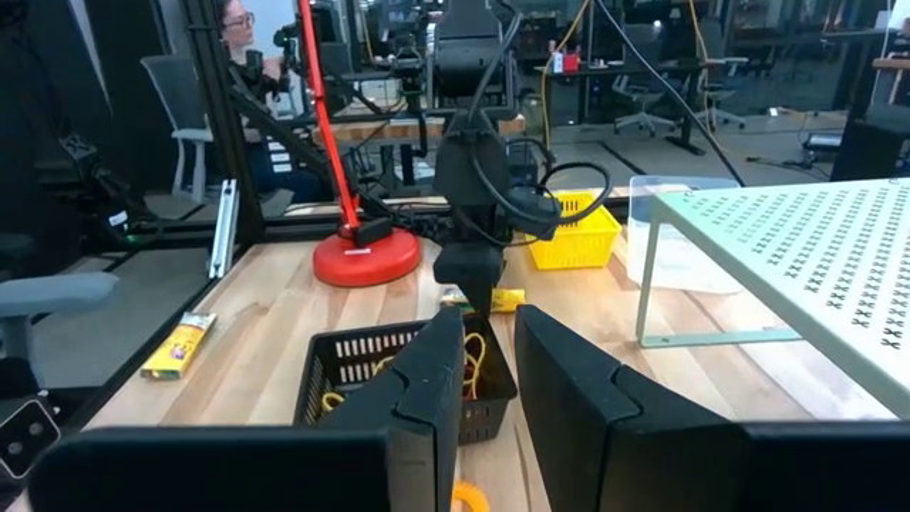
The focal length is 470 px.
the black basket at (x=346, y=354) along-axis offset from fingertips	0.253 metres.
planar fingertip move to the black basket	Left: 0.104 metres / down: 0.170 metres.
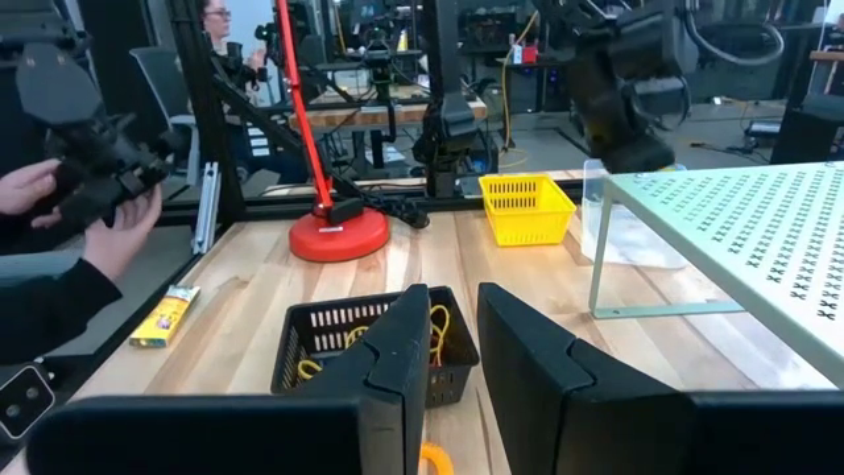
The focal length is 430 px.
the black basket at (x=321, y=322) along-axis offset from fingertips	0.255 metres.
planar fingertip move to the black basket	Left: 0.104 metres / down: 0.164 metres.
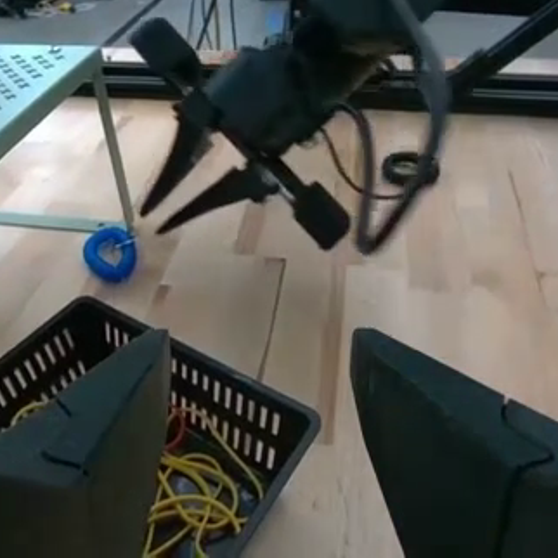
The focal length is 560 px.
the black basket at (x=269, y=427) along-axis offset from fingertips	0.124 metres.
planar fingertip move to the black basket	Right: 0.015 metres / down: 0.114 metres.
